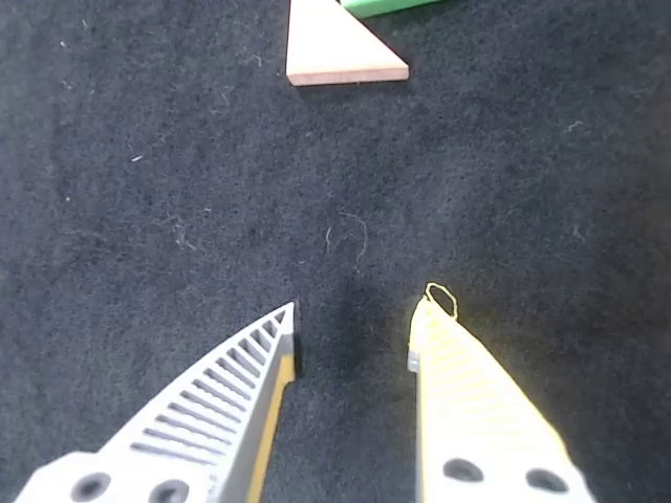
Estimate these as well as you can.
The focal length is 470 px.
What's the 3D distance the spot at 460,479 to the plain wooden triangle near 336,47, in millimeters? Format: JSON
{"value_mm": 121}

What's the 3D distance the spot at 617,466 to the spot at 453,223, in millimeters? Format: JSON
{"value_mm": 77}

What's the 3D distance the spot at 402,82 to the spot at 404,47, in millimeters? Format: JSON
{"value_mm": 11}

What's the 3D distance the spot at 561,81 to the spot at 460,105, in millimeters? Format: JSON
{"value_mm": 28}

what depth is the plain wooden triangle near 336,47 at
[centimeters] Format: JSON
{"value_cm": 14.4}

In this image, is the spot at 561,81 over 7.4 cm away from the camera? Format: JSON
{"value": true}

